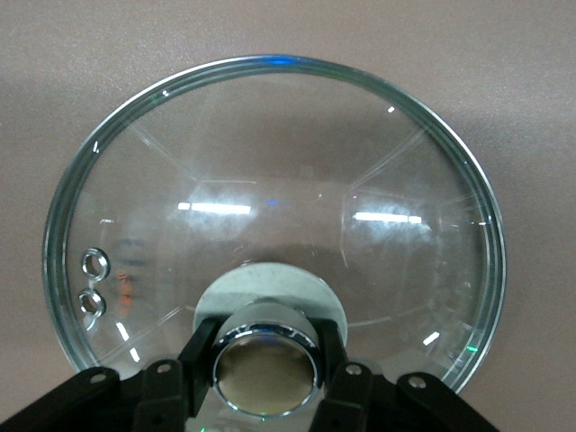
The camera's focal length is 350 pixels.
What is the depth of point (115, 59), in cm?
15.8
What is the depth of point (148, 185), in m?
0.174
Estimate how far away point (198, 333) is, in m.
0.144
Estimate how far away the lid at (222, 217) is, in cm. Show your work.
Real size ≈ 23.1 cm
Edges: (51, 211), (500, 228)
Apparent size = sqrt((500 - 51)^2 + (228 - 211)^2) = 449 px
Distance = focal length * real size / apparent size = 350 * 23.1 / 449 = 18.0 cm
